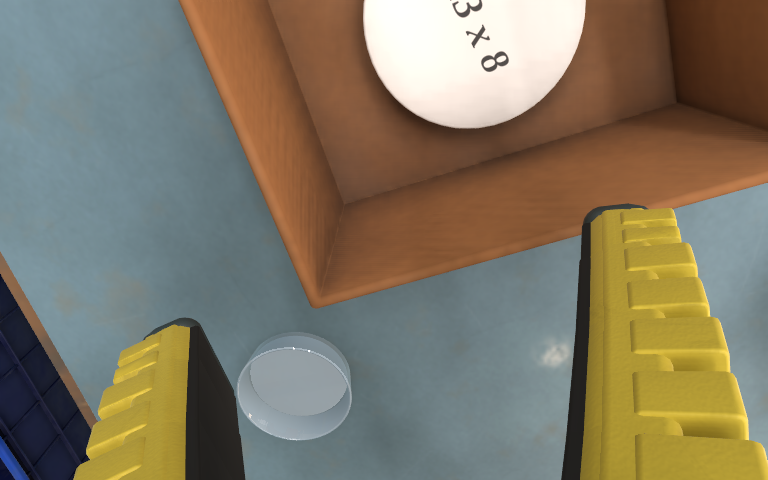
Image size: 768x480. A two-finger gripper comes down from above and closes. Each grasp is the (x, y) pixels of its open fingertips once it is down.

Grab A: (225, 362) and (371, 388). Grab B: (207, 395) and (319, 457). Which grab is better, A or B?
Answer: A

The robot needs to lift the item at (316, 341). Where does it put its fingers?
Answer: [[225, 362], [370, 396]]

